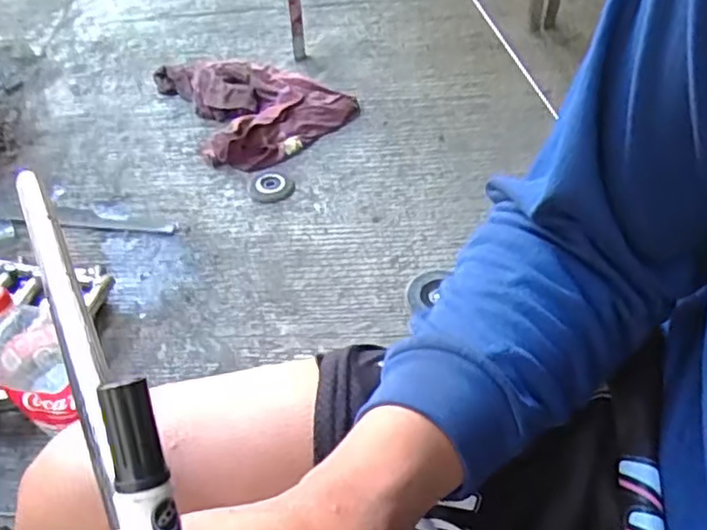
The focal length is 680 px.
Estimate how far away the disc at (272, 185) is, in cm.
121.4
